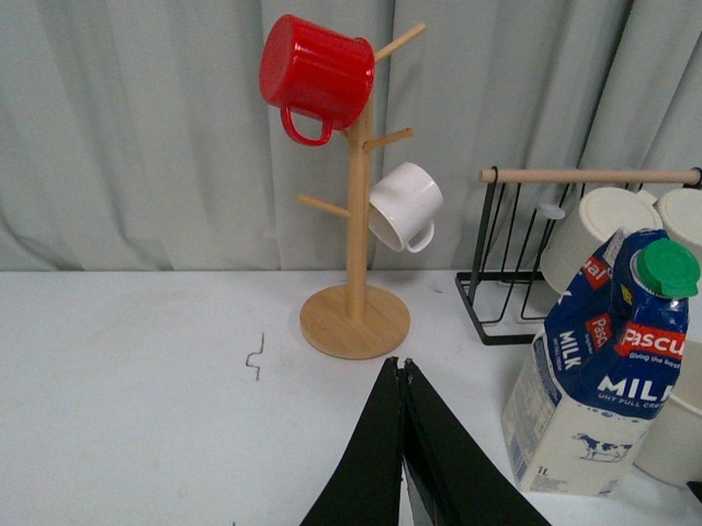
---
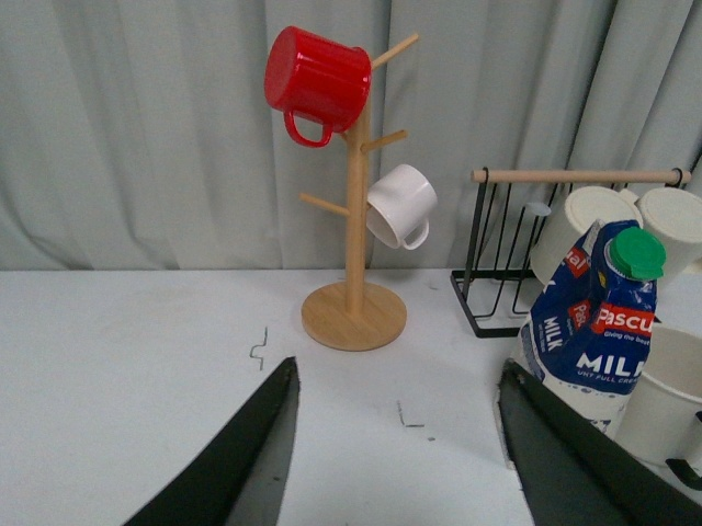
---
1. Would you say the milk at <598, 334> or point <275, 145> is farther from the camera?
point <275, 145>
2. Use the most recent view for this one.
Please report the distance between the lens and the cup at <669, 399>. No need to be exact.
approx. 32cm
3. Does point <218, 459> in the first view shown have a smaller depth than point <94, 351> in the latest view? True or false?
true
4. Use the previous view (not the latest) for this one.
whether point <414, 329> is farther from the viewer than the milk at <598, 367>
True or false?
true
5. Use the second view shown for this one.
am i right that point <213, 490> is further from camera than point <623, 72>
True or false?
false
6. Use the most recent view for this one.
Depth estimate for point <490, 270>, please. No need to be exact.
approx. 60cm
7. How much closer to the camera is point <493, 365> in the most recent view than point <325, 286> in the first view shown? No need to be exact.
10cm
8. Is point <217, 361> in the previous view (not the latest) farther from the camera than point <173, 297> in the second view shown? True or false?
false
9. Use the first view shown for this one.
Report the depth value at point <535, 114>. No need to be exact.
approx. 48cm
